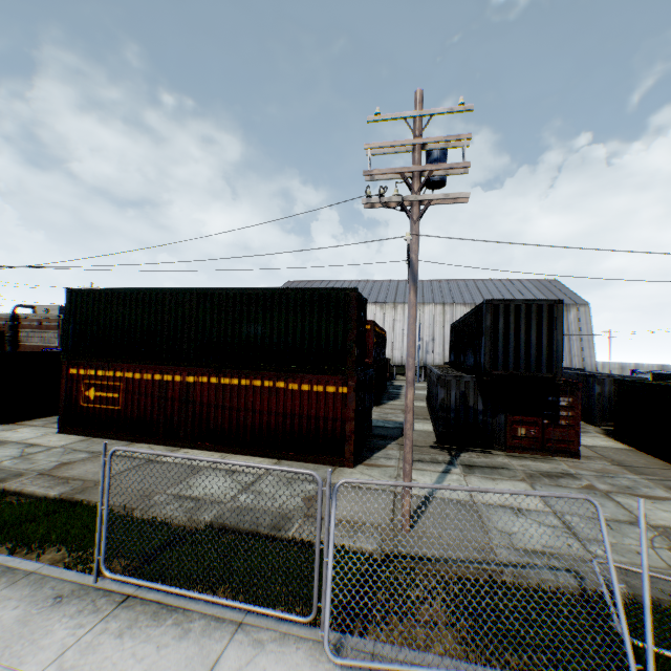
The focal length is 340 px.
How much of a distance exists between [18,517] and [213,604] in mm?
5632

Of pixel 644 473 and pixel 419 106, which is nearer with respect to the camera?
pixel 419 106

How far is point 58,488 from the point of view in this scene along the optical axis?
28.7 feet

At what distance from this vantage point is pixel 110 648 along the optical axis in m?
4.24

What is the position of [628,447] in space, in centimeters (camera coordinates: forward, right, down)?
(1520, 1328, 506)

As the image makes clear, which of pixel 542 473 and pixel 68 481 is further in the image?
pixel 542 473

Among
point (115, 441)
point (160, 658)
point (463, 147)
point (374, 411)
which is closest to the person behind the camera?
point (160, 658)

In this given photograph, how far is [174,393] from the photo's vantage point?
12711 millimetres

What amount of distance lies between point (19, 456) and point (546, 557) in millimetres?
15070

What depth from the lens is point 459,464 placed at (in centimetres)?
1182

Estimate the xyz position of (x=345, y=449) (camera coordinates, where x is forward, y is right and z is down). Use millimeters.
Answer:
(11094, 329, 3761)

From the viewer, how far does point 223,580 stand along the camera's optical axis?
575 centimetres

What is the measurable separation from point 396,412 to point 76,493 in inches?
662

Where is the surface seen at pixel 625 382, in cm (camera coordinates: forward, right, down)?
(1569, 1355, 218)

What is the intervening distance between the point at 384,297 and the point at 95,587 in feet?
167

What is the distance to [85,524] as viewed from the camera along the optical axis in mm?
7203

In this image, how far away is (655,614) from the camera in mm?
5004

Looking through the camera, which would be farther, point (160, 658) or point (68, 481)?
point (68, 481)

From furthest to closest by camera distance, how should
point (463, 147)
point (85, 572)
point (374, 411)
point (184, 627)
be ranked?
1. point (374, 411)
2. point (463, 147)
3. point (85, 572)
4. point (184, 627)

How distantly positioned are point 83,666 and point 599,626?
693 cm

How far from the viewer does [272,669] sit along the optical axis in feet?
13.3

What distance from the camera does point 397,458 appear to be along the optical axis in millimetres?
12250

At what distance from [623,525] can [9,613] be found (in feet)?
38.8
